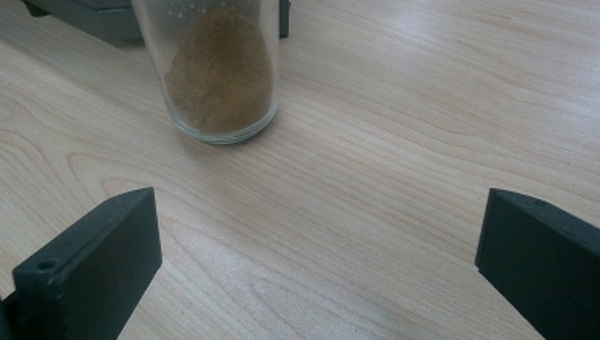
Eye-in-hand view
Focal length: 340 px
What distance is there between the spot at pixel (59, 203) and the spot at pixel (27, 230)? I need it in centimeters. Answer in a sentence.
From the spot at pixel (59, 203) to the spot at pixel (27, 230) it is 1 centimeter.
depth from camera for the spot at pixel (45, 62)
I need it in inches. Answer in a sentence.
Measured from the camera, the spot at pixel (45, 62) is 6 inches away.
